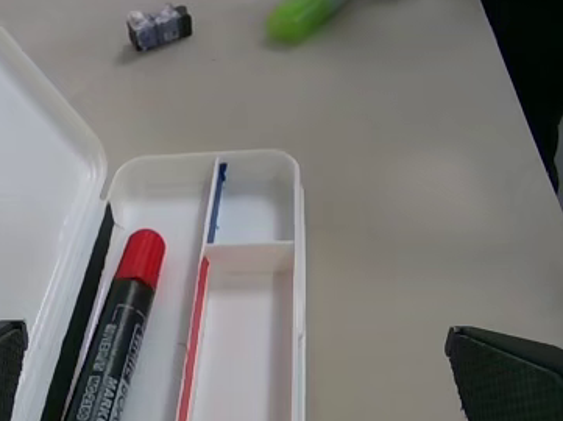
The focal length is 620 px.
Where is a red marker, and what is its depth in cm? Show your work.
Pixel: (99, 382)
Endpoints: (81, 370), (127, 386)
Apparent size = sqrt((127 - 81)^2 + (386 - 370)^2) = 49 px
Physical size: about 1.8 cm
Depth = focal length * physical size / apparent size = 620 * 1.8 / 49 = 22.8 cm
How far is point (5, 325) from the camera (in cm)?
9.9
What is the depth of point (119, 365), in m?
0.229
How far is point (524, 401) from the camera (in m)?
0.080
